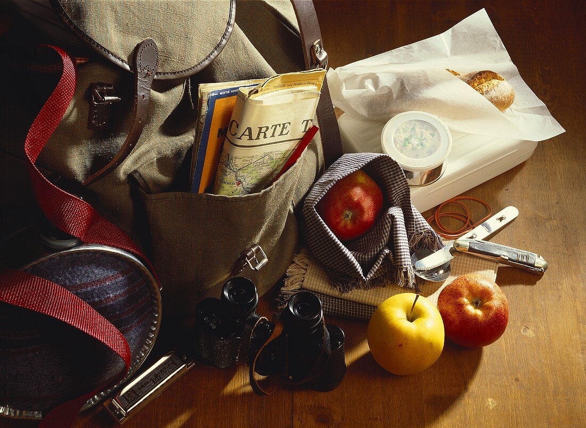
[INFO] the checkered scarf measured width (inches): 5.7
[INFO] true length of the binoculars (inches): 6.0
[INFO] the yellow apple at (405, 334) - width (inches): 3.0
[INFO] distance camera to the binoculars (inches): 34.0
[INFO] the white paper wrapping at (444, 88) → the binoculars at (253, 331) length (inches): 15.0
